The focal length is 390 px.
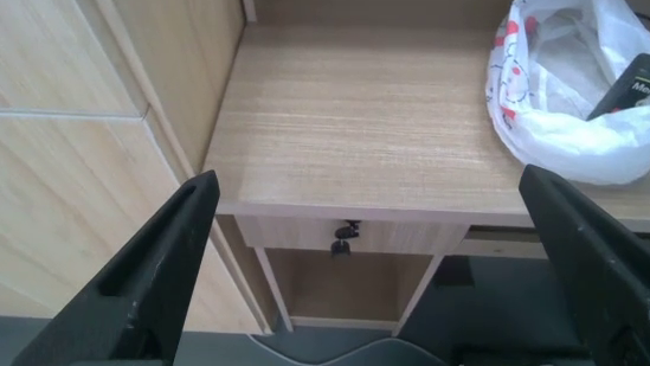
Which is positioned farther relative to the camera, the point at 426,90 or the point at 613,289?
the point at 426,90

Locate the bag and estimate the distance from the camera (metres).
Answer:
(579, 84), 0.533 metres

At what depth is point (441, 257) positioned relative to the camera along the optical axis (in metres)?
0.601

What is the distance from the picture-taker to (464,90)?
53.1 cm

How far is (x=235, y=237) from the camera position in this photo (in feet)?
1.964

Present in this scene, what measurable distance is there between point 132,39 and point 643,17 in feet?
2.316

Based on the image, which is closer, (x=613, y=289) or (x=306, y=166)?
(x=613, y=289)

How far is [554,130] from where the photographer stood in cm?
40.7

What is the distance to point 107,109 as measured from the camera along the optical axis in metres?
0.340

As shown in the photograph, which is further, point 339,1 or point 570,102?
point 339,1

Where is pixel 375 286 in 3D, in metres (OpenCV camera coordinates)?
(0.132, 0.266, 0.997)

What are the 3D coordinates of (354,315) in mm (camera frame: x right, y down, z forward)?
(74, 329, 955)

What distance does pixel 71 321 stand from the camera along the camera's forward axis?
2.89 inches

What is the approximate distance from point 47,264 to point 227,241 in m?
0.347

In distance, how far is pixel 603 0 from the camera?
52.2 centimetres

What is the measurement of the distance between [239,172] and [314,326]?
2.382 feet

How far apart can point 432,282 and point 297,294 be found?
1.333 feet

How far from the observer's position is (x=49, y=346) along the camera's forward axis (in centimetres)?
6.9
